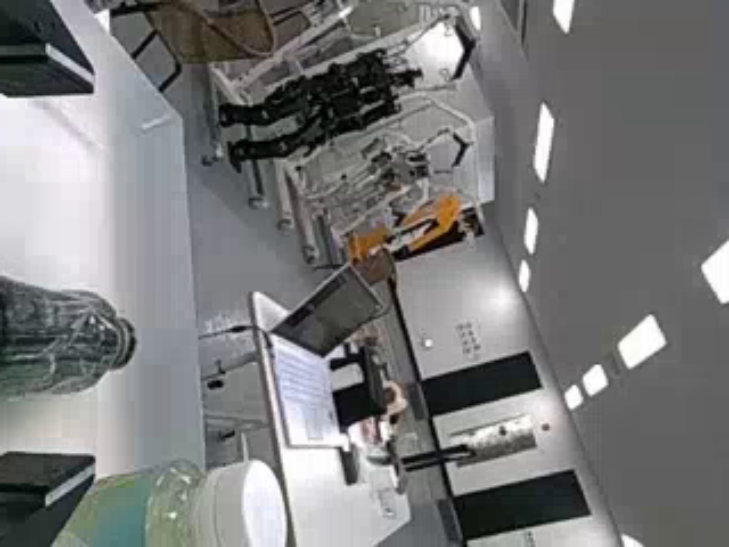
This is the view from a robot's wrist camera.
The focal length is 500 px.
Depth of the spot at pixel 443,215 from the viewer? Roughly 244 inches.
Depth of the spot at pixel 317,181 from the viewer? Roughly 196 inches.
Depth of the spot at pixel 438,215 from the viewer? Roughly 244 inches.
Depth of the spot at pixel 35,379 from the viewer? Roughly 9 inches.
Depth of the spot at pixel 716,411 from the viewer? Roughly 135 inches.
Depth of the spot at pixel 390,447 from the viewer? Roughly 72 inches.
